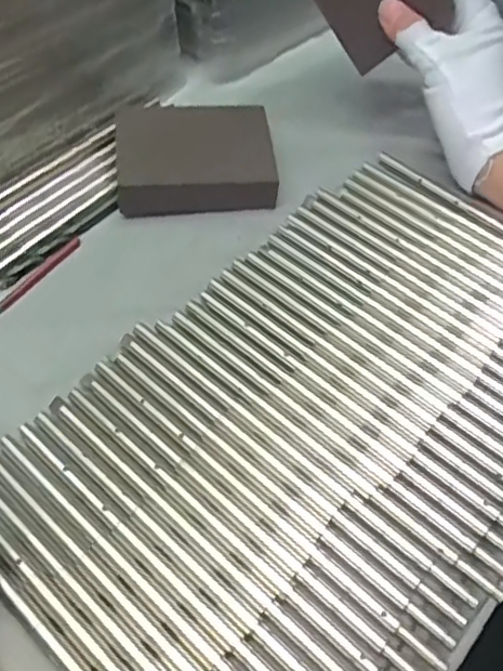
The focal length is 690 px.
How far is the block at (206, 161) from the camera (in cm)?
43.3
